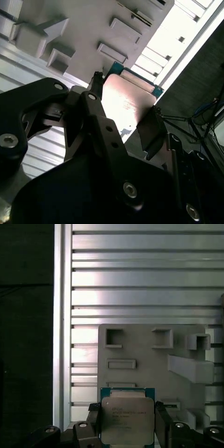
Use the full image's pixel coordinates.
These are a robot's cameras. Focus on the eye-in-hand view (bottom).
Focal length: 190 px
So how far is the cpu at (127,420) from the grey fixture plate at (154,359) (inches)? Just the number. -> 9.4
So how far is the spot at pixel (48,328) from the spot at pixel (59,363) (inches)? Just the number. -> 36.1
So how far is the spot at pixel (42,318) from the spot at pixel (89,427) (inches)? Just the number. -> 48.5
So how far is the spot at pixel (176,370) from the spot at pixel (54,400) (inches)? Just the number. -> 9.7
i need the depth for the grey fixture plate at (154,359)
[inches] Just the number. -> 14.7
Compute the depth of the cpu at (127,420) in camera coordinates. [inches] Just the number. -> 5.8
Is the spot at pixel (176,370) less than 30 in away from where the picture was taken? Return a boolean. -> true
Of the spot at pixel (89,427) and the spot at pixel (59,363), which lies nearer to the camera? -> spot at pixel (89,427)
